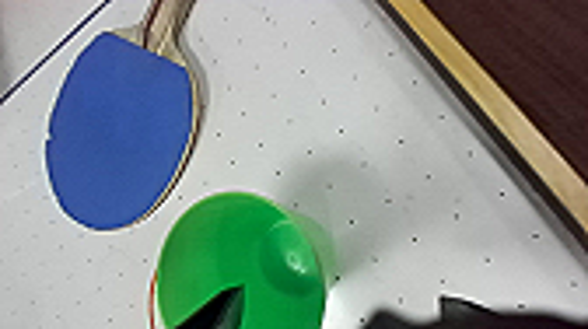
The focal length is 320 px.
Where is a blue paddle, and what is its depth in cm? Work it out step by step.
Location: (124, 117)
Edges: (122, 29), (122, 225)
Span in the image = 225 - 29 = 196 px
True span ≈ 14.0 cm
Depth = focal length × true span / span in the image = 320 × 14.0 / 196 = 22.9 cm
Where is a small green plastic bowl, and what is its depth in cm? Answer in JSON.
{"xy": [278, 250], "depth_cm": 17.5}
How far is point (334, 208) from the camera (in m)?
0.172
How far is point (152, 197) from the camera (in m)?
0.211
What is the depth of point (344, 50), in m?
0.179
